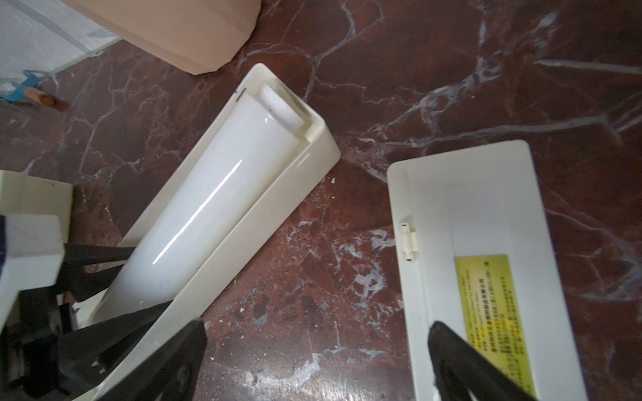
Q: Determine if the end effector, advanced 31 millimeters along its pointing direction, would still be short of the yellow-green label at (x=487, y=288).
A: Yes
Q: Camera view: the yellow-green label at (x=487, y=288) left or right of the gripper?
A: Right
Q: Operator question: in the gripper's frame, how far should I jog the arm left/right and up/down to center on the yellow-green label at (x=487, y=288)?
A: Right: 111 millimeters, down: 24 millimeters
